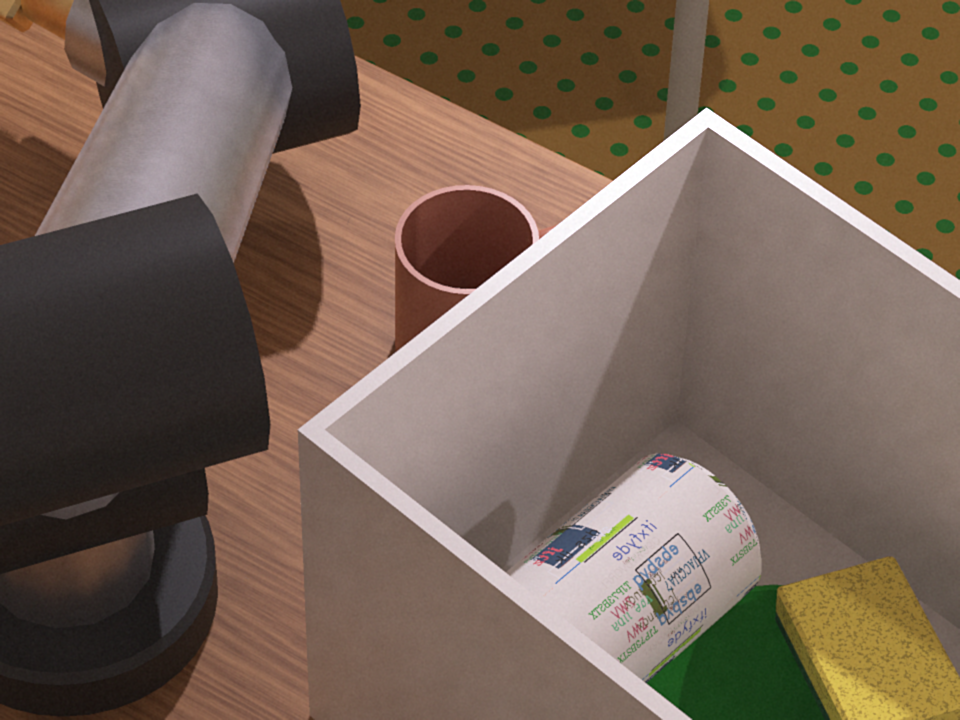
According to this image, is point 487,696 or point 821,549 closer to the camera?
point 487,696

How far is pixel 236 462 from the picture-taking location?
160.4cm

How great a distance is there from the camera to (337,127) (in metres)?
1.637

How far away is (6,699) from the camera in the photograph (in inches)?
59.08

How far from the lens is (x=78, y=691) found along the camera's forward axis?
1488 mm

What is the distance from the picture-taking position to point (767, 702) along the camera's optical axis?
1509 millimetres

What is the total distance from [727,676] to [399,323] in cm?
25.6

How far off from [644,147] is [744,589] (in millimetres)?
1481

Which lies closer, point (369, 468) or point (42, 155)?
point (369, 468)

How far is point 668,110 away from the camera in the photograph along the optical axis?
9.339 ft

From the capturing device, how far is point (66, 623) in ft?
4.905

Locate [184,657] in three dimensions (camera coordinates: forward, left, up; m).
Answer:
(1.516, 0.140, -0.141)

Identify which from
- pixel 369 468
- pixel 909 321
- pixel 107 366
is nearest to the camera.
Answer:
pixel 107 366

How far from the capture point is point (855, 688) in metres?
1.427

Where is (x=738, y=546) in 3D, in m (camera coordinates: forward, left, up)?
(1.435, -0.116, -0.084)

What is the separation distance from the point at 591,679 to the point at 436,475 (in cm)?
19.6

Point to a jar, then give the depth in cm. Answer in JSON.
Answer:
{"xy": [648, 562], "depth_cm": 141.1}

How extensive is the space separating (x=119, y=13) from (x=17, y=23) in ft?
0.354
